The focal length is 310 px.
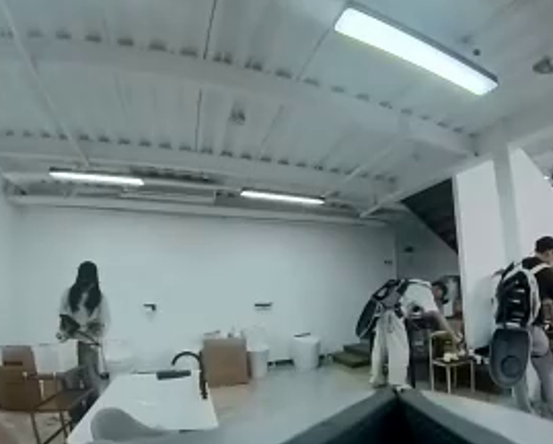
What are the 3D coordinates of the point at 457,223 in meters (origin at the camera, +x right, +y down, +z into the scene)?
(2.090, -0.011, 3.219)

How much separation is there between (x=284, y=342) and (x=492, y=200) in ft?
12.52

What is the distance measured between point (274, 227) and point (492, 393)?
3.94 m

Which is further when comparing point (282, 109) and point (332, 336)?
point (332, 336)

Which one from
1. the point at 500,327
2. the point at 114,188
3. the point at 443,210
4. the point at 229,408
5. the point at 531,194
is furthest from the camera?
the point at 114,188

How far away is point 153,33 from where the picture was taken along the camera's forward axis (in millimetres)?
2045

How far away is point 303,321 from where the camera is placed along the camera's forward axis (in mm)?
4997

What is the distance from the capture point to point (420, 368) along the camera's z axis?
10.393ft

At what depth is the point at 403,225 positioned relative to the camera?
467.5 cm

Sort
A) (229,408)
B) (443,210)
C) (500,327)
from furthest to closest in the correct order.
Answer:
(443,210), (229,408), (500,327)

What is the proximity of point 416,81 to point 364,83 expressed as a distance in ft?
1.36

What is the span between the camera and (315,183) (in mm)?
4174

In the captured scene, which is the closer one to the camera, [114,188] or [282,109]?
[282,109]

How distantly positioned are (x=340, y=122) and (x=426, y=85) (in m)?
0.97

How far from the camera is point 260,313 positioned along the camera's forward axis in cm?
496.0

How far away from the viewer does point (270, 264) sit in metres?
5.10

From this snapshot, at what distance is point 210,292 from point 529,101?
4.82m

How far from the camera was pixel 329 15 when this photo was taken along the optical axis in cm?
174.3

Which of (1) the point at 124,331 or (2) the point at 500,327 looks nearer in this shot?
(2) the point at 500,327

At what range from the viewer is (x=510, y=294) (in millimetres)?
1726

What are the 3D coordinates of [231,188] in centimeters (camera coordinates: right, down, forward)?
(-63.7, -47.1, 458.9)

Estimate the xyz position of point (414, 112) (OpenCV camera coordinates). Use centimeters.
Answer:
(121.7, -106.5, 263.6)

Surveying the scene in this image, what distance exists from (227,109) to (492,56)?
2.29m
